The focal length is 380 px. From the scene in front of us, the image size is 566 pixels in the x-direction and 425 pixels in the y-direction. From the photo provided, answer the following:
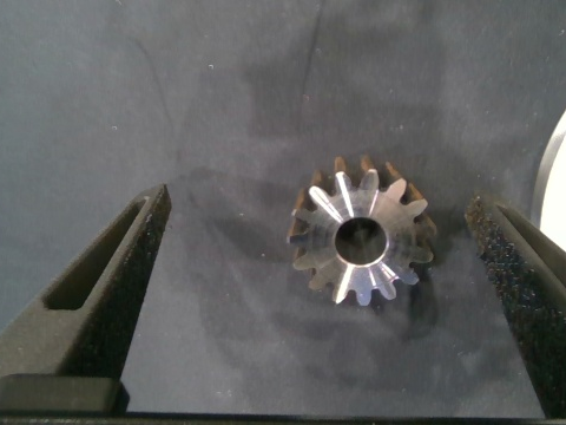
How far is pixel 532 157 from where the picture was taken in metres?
0.12

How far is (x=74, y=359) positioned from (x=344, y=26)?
110 mm

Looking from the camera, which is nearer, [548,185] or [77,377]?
[77,377]

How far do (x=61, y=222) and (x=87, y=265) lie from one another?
72 mm

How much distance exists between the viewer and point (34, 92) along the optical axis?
0.13m

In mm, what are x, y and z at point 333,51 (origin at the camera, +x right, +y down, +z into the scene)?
(15, -50, 117)

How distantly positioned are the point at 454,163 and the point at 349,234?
0.04 meters

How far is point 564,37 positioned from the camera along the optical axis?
0.358ft

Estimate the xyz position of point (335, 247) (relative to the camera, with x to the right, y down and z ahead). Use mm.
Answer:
(15, 10, 113)

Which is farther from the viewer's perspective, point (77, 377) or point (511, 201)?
point (511, 201)

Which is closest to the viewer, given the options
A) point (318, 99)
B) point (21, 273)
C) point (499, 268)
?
point (499, 268)

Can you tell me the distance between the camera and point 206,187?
0.14 metres

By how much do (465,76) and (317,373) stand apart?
122 millimetres

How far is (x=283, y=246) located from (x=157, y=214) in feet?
0.15

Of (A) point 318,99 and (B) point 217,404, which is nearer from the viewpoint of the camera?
(A) point 318,99

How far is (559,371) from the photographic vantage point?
7.7 cm

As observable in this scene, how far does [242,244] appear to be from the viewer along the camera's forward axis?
0.464ft

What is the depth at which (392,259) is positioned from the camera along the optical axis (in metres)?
0.11

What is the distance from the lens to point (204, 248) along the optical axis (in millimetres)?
144

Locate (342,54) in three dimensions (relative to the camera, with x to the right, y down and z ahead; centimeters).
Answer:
(1.8, -4.8, 11.7)

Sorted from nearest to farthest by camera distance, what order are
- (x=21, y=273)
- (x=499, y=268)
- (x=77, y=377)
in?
(x=77, y=377) < (x=499, y=268) < (x=21, y=273)

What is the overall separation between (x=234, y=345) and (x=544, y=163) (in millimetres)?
129

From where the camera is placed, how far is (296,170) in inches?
5.12
